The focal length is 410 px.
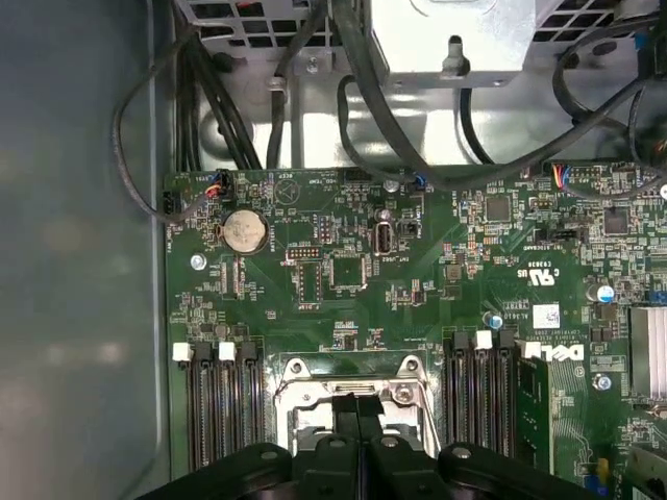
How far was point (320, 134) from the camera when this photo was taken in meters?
0.216

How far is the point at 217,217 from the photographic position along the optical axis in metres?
0.202

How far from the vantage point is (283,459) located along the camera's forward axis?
4.13 inches

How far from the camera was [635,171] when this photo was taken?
0.662ft

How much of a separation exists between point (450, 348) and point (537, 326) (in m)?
0.047

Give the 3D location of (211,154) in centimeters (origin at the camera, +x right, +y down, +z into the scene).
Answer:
(-6.5, -5.3, 21.8)

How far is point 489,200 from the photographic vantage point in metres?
0.202

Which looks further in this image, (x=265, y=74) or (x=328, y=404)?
(x=265, y=74)

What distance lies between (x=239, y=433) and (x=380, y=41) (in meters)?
0.180

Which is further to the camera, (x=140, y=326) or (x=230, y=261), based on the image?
(x=230, y=261)

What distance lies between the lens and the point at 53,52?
0.414 ft

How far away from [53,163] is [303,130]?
121 millimetres

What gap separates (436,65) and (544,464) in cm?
16.3

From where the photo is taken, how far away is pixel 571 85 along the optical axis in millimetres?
218

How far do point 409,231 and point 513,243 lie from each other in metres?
0.052

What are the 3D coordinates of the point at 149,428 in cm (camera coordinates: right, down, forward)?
(-8.3, 7.9, 18.5)

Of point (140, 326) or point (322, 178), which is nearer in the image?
point (140, 326)

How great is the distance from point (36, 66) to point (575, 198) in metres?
0.224

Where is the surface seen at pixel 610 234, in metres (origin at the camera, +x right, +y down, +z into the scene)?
(0.137, -0.010, 0.202)

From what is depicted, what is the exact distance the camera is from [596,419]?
0.660 feet

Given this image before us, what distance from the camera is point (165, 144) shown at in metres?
0.207
